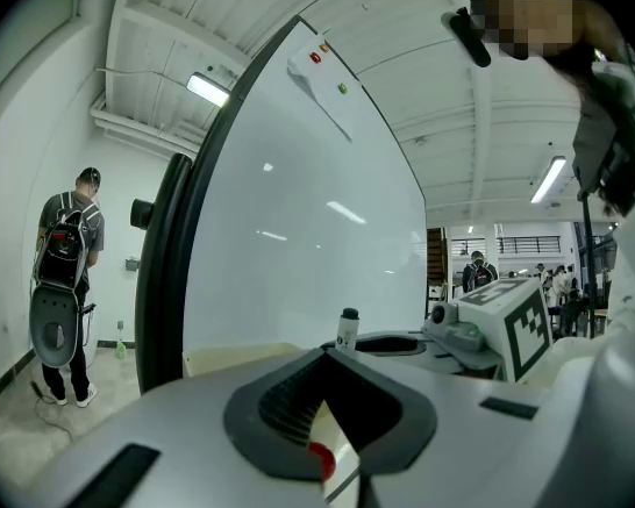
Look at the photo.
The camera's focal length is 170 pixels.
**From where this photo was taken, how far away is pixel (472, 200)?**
Estimated at 2438 mm.

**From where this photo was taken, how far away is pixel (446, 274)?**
Estimated at 3385 mm.

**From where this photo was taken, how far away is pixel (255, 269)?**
Estimated at 195 mm.

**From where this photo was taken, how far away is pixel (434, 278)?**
Estimated at 3509 mm.

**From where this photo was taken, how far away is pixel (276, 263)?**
Estimated at 216 mm.

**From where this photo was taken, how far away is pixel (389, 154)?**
Estimated at 555 mm.

